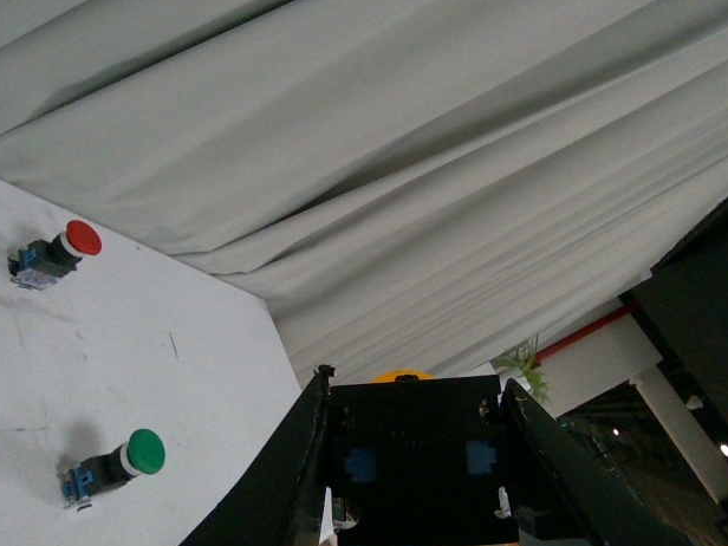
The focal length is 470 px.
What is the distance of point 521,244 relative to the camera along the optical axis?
1.143 meters

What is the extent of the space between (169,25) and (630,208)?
50.93 inches

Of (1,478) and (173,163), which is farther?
(173,163)

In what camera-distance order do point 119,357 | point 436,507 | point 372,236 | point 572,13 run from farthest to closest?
point 372,236 > point 572,13 > point 119,357 > point 436,507

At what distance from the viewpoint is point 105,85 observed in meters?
0.429

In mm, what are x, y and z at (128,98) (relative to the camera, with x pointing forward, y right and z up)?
(441, -221, 163)

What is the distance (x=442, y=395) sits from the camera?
8.8 cm

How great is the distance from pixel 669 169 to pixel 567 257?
354 mm

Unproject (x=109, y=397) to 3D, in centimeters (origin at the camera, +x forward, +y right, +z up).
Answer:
(47.3, -25.7, -12.6)

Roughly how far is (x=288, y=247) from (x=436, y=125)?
0.315 metres

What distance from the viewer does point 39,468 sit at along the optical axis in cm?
36.9

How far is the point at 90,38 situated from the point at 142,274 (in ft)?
1.116

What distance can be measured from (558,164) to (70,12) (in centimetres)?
82.2

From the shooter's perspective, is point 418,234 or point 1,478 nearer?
point 1,478

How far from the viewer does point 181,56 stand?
42.3 cm

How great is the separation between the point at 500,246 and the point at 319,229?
19.36 inches

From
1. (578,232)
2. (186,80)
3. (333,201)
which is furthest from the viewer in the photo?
(578,232)

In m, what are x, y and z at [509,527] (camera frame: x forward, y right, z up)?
(0.081, 0.026, -0.045)

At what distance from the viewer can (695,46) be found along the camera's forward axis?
0.727m

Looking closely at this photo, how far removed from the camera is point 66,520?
0.367 meters

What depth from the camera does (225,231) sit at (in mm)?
698

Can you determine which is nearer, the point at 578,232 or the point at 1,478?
the point at 1,478

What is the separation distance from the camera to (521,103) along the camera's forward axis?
2.292ft
